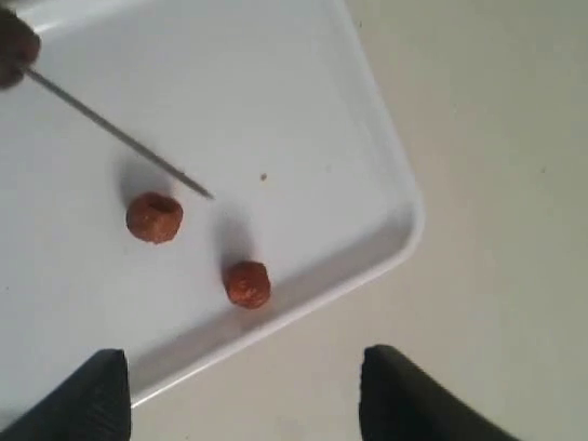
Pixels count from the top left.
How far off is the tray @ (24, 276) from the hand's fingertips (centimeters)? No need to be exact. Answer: 17 cm.
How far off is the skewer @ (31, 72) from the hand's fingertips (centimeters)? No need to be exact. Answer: 19 cm.
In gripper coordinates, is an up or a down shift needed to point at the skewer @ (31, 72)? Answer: Up.
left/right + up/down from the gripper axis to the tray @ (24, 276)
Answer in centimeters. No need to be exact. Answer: Left by 10 cm / down by 3 cm.
